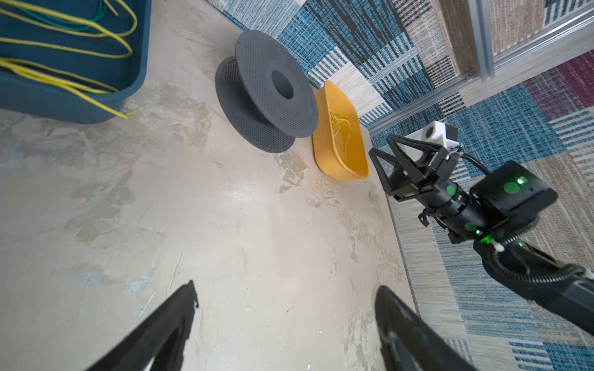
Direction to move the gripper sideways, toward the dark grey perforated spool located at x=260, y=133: left.
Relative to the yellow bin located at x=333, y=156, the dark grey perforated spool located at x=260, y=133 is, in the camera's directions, 15.2 cm to the left, 3.4 cm up and 7.0 cm back.
